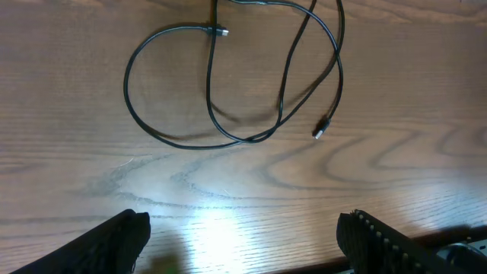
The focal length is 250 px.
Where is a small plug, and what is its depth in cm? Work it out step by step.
Location: (322, 125)
Edge pixels: (313, 136), (328, 119)
Span in pixels = sqrt((328 - 313)**2 + (136 - 119)**2) = 23 px
Actual span ~ 3.3 cm
Depth = focal length * actual span / span in pixels = 250 * 3.3 / 23 = 35.9 cm
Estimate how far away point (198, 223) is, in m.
0.339
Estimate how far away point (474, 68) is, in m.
0.440
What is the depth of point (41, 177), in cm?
28.5
